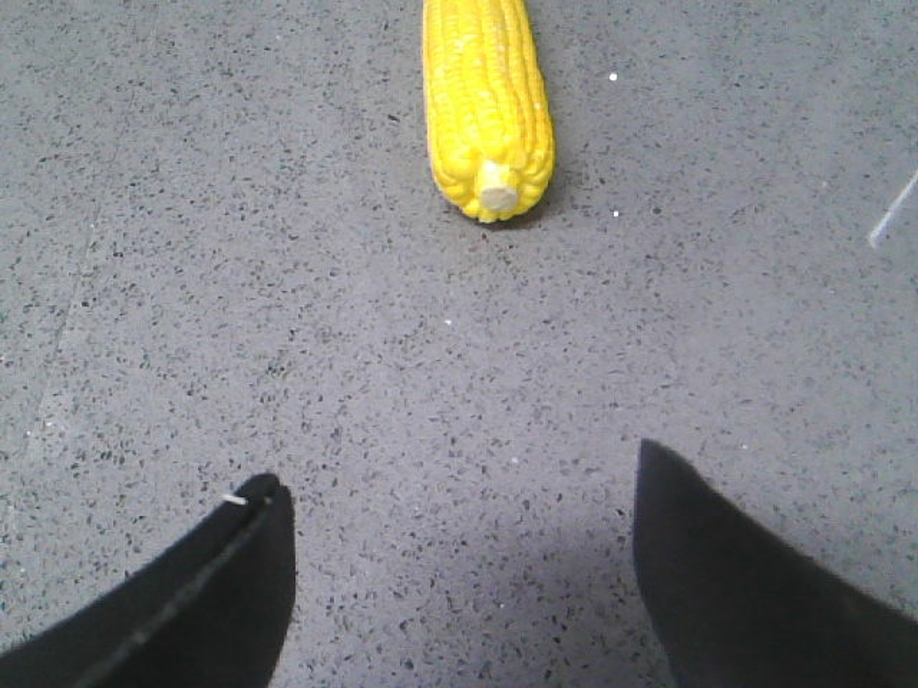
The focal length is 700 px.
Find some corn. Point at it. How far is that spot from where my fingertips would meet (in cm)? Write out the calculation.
Where the fingertips would meet: at (472, 521), depth ≈ 11.7 cm
Corn: at (489, 121), depth ≈ 26.5 cm
Ahead = object depth - fingertip depth = 26.5 - 11.7 = 14.8 cm
Right of the fingertips ≈ 1.0 cm
Down from the fingertips ≈ -10.9 cm
Total distance = √(ahead² + right² + down²) = √(14.8² + 1.0² + (-10.9)²) = 18.4 cm
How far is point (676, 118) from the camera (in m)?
0.326
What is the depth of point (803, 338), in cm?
26.8
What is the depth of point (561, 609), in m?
0.222
